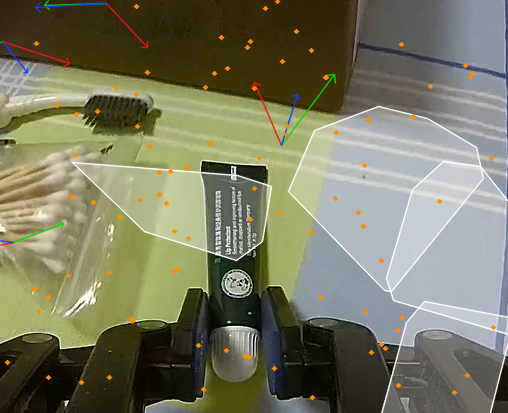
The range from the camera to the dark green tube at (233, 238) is 171 millimeters.
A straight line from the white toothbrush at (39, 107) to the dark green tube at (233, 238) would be 124 millimeters long.
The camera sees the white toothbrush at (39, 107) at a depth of 228 millimeters.
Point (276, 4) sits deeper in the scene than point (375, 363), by 90 millimeters.
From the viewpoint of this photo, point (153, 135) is 220 millimeters away.
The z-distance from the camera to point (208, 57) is 209 millimeters.
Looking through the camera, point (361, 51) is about 236 millimeters away.
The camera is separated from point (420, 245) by 186 millimeters.
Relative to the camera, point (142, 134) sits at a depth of 220 millimeters.
